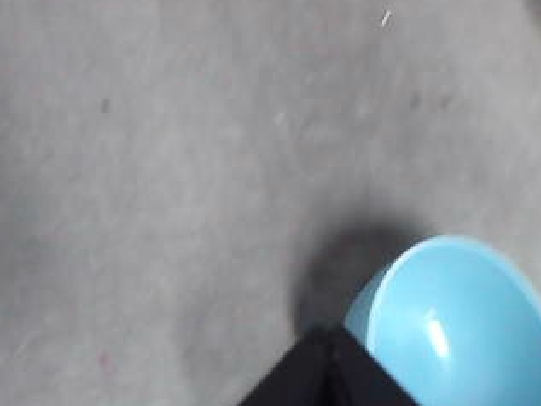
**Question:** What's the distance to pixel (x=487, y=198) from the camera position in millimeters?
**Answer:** 456 mm

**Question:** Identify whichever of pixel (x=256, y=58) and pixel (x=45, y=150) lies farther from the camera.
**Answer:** pixel (x=256, y=58)

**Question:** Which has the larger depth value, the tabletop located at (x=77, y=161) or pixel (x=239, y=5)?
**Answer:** pixel (x=239, y=5)

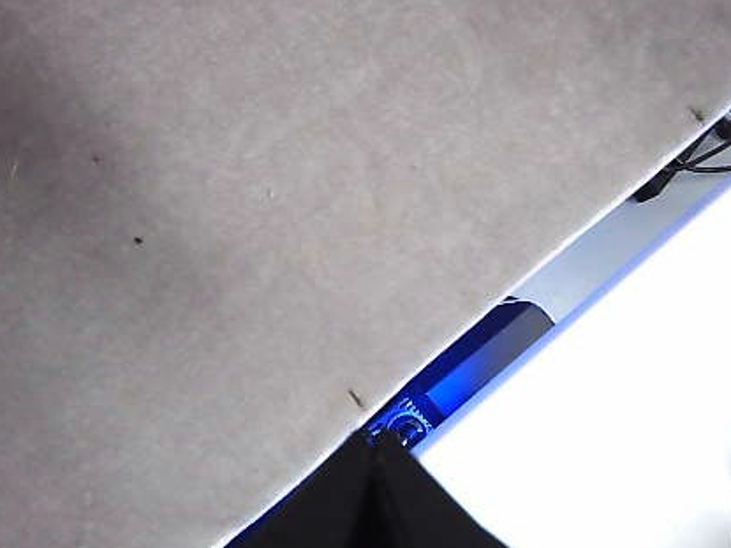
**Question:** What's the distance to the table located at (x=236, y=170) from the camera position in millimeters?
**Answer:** 331 mm

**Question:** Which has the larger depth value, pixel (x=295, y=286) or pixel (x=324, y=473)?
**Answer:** pixel (x=295, y=286)

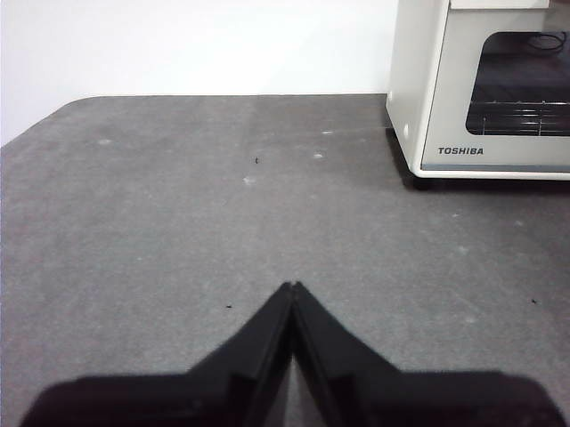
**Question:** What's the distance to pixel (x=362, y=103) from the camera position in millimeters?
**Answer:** 650 mm

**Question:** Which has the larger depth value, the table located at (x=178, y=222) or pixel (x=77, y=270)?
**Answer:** the table located at (x=178, y=222)

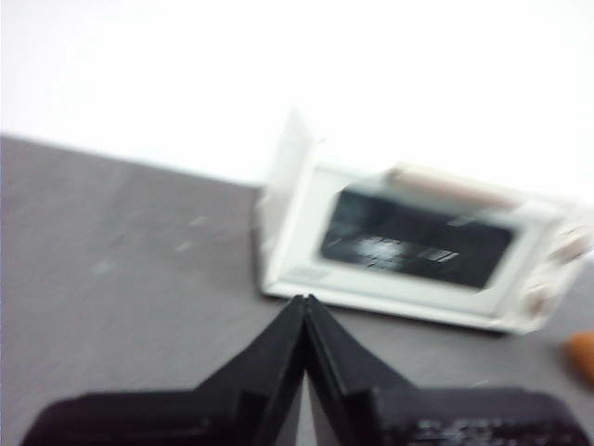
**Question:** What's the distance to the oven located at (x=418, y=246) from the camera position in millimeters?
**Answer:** 458 mm

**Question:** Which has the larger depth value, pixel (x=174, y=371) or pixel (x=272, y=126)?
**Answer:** pixel (x=272, y=126)

